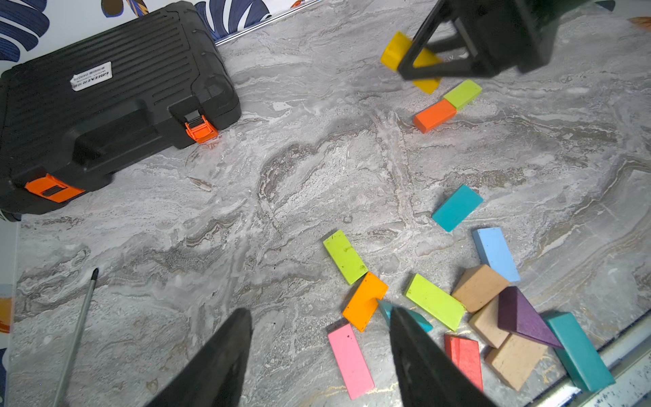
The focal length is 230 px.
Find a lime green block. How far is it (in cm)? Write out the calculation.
Position in the image: (423, 293)
Edge pixels: (428, 312), (444, 291)
Apparent size = √((444 - 428)² + (312 - 291)²) = 26 px
True size ≈ 2.9 cm
Distance from the camera = focal length · true size / apparent size = 230 · 2.9 / 26 = 25.7 cm
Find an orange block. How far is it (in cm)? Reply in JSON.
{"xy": [371, 290], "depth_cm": 27.5}
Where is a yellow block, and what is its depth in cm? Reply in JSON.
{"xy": [396, 50], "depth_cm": 23.0}
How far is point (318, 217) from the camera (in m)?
0.331
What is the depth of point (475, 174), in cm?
33.2
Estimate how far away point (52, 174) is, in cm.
31.8
